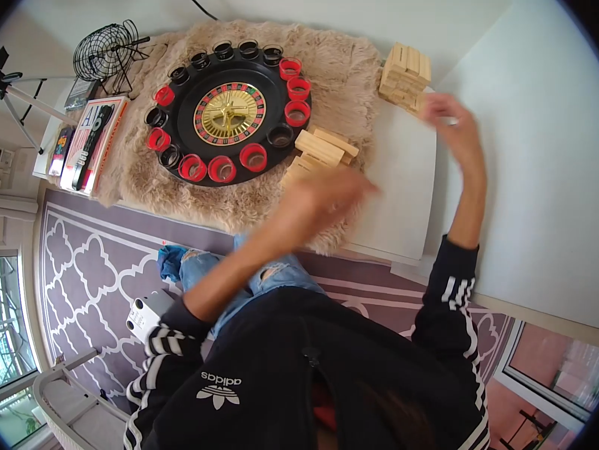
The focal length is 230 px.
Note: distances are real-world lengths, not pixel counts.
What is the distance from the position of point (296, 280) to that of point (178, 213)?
32.1 centimetres

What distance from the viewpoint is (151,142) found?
12.45 inches

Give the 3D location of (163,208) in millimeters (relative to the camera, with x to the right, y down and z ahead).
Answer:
(-230, -29, 342)

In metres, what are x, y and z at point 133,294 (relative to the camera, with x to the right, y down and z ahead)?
(-0.686, 0.287, 0.738)

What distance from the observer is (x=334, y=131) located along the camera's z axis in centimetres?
36.8

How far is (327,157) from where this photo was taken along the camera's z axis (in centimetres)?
31.4

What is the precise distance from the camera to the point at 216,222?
0.352m

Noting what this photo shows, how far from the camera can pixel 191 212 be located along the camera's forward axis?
0.344m

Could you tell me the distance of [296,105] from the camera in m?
0.321

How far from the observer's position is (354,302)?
76.1 cm

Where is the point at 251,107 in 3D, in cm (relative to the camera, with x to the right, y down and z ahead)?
(-8.3, -21.1, 36.8)

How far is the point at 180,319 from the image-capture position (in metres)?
0.254

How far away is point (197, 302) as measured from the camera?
0.250m
